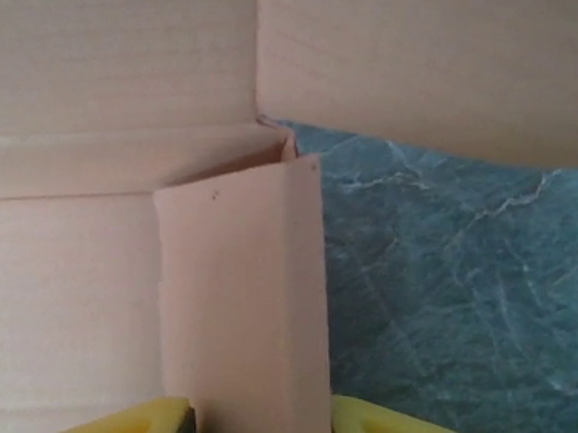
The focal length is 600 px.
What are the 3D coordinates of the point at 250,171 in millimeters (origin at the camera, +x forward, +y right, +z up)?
(82, -5, 6)

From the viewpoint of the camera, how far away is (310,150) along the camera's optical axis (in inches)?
4.66

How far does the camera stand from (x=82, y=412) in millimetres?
118

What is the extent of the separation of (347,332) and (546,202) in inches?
1.65

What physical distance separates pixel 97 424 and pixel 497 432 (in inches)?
2.63

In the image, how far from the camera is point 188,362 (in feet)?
0.339

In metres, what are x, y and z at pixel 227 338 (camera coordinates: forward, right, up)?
(0.089, -0.009, -0.018)

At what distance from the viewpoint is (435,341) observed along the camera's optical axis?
0.360ft

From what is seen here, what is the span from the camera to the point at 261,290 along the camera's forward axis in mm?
80

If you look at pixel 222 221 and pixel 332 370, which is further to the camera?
pixel 332 370

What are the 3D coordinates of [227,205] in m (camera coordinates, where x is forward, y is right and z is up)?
(0.088, -0.009, 0.002)

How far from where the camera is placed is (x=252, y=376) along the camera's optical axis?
0.083 metres

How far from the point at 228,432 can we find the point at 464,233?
0.175 ft

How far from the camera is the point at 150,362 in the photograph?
0.117 m

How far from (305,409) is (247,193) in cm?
2.9

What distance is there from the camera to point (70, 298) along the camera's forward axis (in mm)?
118

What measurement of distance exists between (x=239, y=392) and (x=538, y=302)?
5.4 centimetres

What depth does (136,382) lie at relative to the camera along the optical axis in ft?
0.385

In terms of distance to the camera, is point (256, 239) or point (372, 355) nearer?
point (256, 239)

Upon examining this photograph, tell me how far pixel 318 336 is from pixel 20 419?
0.075 meters

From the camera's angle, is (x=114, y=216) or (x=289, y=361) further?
(x=114, y=216)
